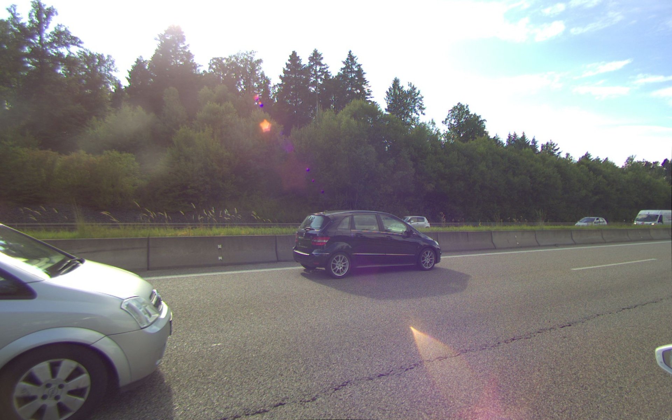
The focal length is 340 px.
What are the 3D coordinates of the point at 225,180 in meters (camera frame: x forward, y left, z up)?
(33.44, 10.97, 2.97)

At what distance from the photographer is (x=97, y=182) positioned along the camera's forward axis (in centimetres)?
2768

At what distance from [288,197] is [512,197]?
3423 cm

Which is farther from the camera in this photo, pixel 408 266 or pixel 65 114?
pixel 65 114

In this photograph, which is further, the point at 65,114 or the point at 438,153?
the point at 65,114

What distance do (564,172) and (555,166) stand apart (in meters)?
1.78

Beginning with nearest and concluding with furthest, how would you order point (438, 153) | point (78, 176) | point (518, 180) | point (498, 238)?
point (498, 238), point (78, 176), point (438, 153), point (518, 180)

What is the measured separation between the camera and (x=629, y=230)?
23653 millimetres

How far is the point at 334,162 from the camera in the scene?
1412 inches

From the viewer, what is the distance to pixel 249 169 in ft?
115

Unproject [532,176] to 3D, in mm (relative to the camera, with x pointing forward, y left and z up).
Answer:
(54274, -30592, 5428)

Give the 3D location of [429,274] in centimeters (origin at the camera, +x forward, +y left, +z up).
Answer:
(821, -216, -143)

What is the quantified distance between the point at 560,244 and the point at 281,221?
50.8ft

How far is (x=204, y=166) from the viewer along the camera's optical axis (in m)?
32.9

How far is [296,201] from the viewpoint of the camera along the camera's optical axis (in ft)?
125

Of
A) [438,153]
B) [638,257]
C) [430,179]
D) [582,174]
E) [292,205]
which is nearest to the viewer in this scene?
[638,257]

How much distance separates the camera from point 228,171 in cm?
3378

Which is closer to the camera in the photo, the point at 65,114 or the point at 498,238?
the point at 498,238

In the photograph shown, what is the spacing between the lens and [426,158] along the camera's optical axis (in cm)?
4191

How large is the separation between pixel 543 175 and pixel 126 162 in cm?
5632

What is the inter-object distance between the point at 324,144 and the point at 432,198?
56.2 ft

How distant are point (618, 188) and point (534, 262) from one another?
3113 inches

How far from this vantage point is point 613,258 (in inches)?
477
